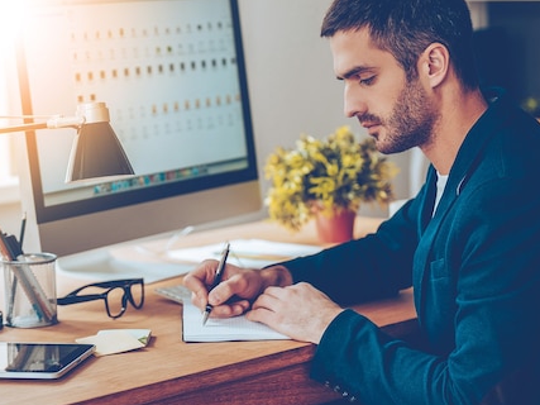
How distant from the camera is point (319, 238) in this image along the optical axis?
2.29 meters

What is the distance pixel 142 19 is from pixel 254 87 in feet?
2.46

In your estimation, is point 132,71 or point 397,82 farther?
point 132,71

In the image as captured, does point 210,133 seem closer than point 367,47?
No

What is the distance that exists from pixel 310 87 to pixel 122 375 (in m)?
1.50

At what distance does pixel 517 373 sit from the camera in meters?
1.44

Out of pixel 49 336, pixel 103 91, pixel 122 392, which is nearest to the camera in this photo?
pixel 122 392

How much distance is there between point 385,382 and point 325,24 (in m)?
0.53

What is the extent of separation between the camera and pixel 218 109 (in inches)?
84.6

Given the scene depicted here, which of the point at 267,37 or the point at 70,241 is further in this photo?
the point at 267,37

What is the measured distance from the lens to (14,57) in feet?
6.10

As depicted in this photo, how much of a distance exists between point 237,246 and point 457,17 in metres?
0.78

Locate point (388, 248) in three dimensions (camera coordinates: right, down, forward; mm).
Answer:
(197, 77, 1923)

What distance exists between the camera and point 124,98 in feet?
6.57

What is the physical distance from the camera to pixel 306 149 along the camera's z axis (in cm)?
227

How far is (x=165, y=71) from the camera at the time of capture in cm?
205

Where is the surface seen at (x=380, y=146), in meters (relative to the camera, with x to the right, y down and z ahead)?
(0.16, -0.08, 1.70)

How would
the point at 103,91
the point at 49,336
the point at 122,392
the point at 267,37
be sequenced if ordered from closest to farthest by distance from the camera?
the point at 122,392, the point at 49,336, the point at 103,91, the point at 267,37

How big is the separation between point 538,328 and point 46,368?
2.02 ft

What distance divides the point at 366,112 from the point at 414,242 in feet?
1.10

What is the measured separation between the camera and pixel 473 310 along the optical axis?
1452mm

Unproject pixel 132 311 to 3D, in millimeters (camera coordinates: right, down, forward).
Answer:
(-214, 170, 1813)

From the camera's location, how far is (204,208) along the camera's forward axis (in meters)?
2.14
